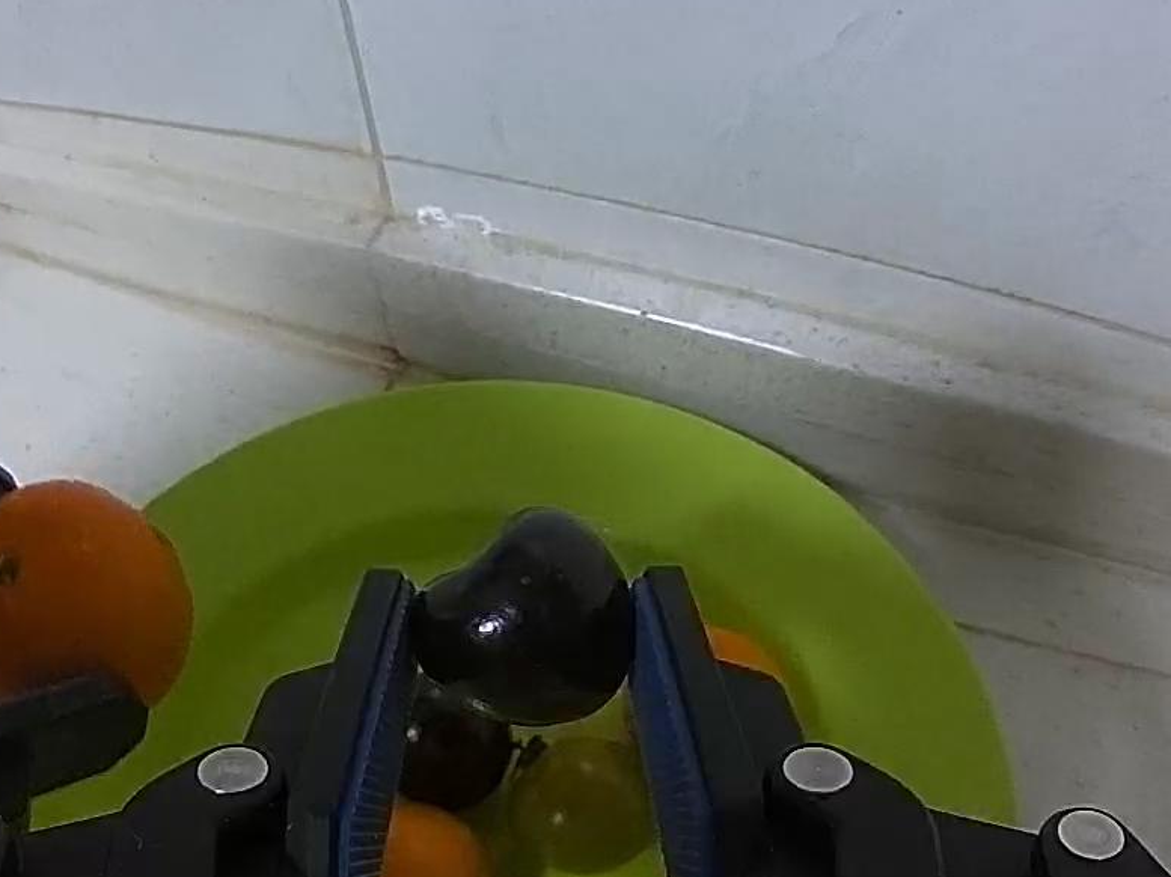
- Distance of the dark purple fruit @ (523, 612) from the lens? No need to be exact. Say it as you would aloud.
- four inches
- Tell me the distance between the camera and the orange @ (67, 588). No need to be exact. Say it as you would aloud.
- five inches
- Edge to edge, how wide is the dark purple fruit @ (523, 612)? No need to be exact. Say it as you would aloud.
- one inch
